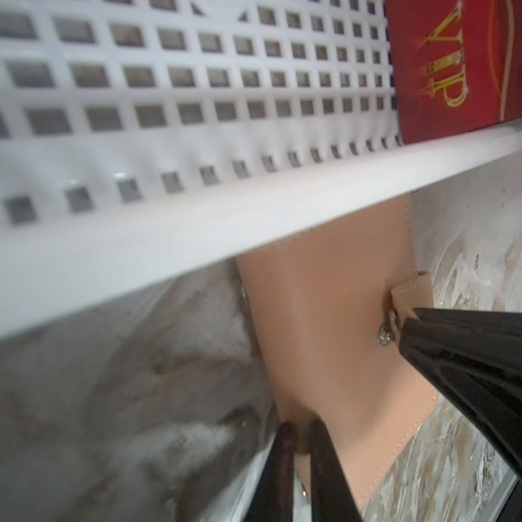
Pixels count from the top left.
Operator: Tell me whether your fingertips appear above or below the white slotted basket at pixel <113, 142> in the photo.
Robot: Below.
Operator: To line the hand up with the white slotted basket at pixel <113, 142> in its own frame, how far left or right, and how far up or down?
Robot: Left: 4.2 centimetres; up: 8.3 centimetres.
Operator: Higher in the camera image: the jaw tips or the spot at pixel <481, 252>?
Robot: The spot at pixel <481, 252>.
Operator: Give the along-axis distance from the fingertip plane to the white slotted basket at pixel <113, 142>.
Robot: About 0.8 centimetres.
